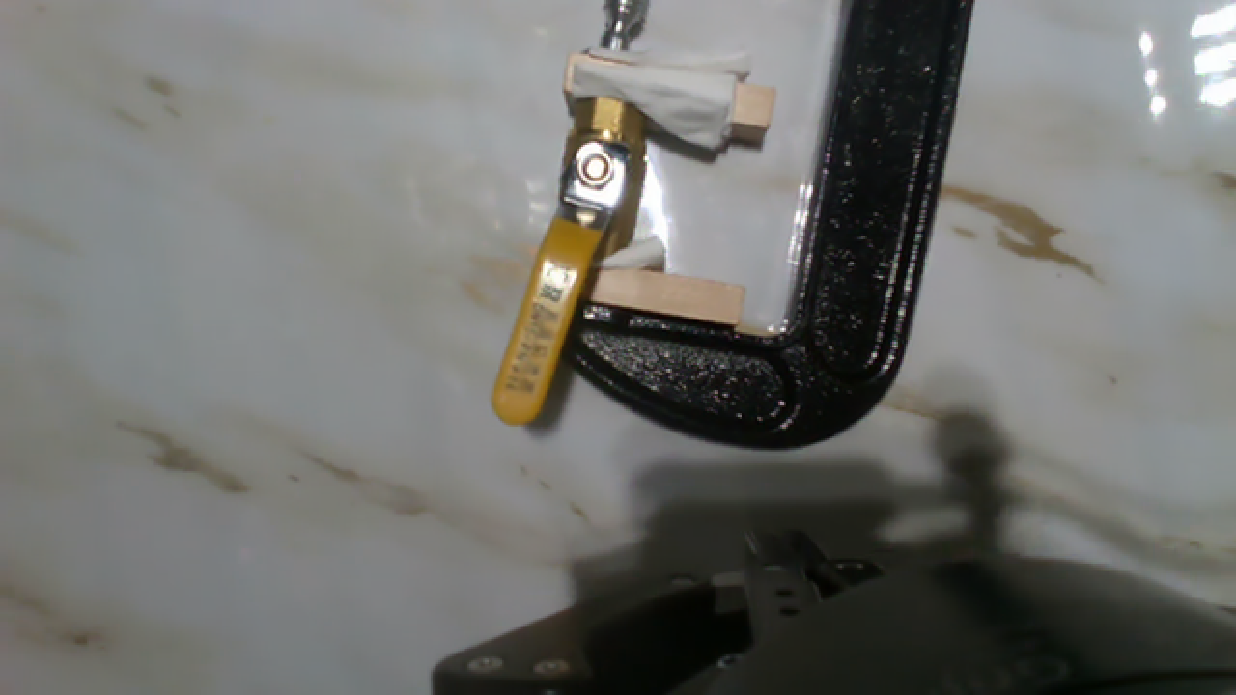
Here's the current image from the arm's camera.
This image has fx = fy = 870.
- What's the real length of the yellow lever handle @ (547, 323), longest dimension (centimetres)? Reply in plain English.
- The estimated length of the yellow lever handle @ (547, 323) is 6.9 cm.
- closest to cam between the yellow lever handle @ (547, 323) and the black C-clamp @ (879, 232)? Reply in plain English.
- In this photo, of the yellow lever handle @ (547, 323) and the black C-clamp @ (879, 232), the one closer to the camera is the yellow lever handle.
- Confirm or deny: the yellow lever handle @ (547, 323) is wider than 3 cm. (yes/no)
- No
